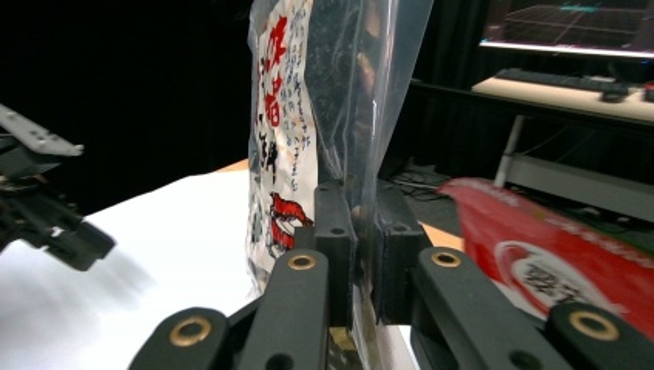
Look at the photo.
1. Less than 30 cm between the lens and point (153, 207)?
no
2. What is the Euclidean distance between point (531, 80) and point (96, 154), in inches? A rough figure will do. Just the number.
68
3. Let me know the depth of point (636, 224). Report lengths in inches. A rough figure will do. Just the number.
67
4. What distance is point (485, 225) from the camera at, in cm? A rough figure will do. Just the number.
25
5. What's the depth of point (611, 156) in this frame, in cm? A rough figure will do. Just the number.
160
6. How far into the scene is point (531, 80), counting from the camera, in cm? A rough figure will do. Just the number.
138
